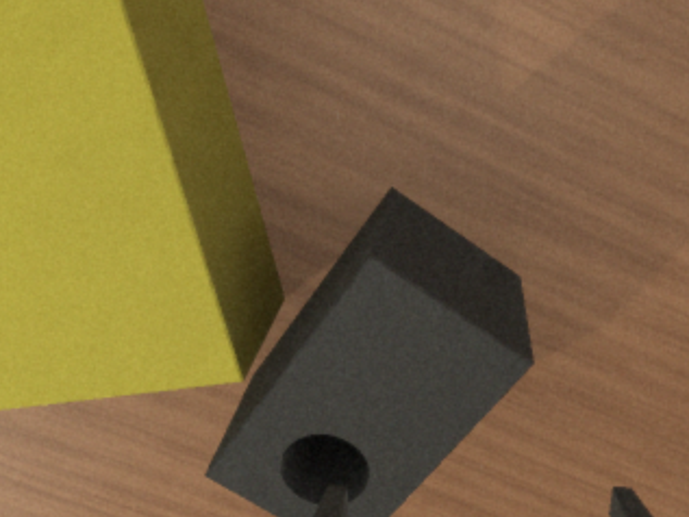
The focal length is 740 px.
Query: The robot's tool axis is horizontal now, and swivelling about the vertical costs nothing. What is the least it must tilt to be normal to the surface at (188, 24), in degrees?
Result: 0°
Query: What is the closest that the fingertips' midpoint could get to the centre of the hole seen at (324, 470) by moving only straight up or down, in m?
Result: 0.043 m
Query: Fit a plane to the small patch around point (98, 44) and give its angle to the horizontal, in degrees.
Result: 0°
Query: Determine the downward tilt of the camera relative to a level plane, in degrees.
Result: 65°
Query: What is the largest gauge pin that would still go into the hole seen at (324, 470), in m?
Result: 0.021 m
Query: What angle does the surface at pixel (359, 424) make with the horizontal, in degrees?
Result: 0°
